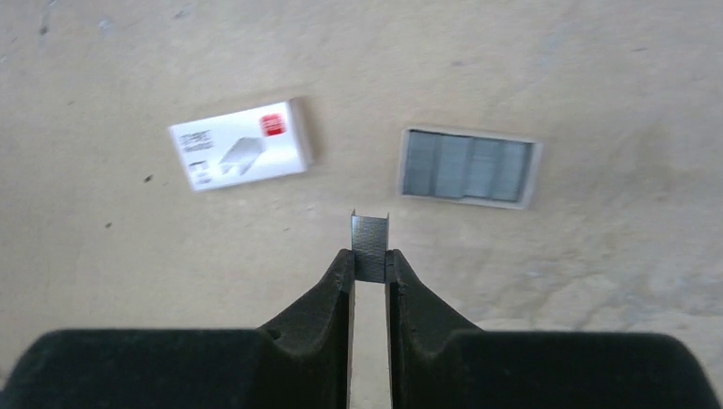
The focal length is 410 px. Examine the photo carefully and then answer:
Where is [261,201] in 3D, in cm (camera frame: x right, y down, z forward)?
(-4.8, -0.1, 20.1)

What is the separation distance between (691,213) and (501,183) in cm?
8.7

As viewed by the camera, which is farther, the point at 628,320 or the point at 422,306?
the point at 628,320

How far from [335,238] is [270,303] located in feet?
0.183

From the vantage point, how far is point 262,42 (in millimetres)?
175

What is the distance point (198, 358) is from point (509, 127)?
6.57 inches

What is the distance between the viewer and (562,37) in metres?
0.159

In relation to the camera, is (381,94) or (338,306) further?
(381,94)

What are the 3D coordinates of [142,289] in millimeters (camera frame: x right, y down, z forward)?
(-123, 47, 230)

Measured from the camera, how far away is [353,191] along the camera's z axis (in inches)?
7.61

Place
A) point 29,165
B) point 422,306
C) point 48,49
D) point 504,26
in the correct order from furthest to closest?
point 29,165, point 48,49, point 504,26, point 422,306

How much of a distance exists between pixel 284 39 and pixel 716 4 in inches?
6.56

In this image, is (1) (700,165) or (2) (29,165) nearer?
(1) (700,165)

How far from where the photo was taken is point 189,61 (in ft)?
0.595

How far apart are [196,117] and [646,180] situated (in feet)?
0.668

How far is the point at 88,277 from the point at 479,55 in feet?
0.773

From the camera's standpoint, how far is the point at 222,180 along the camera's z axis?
7.19 inches

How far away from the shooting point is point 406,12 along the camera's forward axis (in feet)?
0.537

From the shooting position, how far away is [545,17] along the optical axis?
0.517 ft

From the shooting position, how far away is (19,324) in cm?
25.2

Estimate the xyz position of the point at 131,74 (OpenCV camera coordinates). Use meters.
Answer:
(-0.103, -0.058, 0.187)

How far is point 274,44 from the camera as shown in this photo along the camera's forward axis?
17.5cm

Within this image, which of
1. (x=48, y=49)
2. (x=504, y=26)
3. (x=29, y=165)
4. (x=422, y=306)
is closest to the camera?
(x=422, y=306)
